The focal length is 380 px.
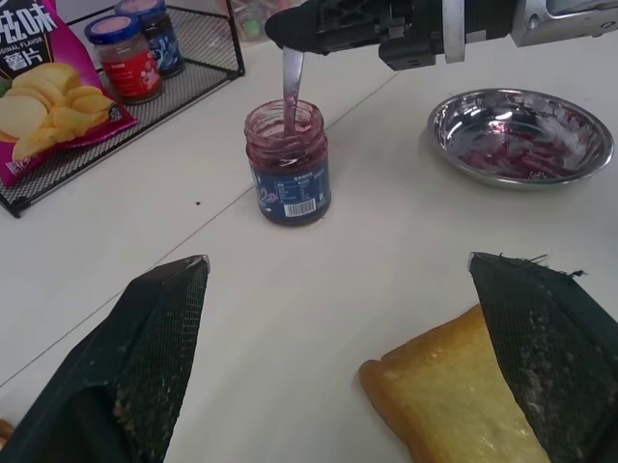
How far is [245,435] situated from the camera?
0.646 feet

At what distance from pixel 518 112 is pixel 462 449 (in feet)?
0.977

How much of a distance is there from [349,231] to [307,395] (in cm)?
12.5

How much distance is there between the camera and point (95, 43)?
40.0 cm

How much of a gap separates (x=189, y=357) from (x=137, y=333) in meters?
0.025

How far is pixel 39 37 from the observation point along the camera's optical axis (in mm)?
312

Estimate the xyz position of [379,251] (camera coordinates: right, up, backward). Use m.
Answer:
(0.050, -0.013, -0.273)

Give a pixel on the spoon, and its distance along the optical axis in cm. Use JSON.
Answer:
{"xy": [293, 81], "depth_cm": 25.0}

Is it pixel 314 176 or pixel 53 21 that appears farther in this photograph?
pixel 53 21

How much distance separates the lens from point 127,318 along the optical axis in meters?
0.066

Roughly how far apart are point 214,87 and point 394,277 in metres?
0.333

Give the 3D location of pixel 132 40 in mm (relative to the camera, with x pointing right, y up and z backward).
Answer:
(-191, 210, -409)

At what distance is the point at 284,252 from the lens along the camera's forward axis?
27.9 centimetres

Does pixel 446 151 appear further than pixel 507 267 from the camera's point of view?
Yes

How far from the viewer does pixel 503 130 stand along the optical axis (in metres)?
0.341

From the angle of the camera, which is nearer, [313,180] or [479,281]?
[479,281]

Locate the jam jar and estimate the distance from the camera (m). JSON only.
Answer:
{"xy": [286, 164], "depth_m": 0.251}

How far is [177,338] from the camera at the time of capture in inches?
3.06

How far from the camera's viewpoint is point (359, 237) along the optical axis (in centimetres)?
28.3
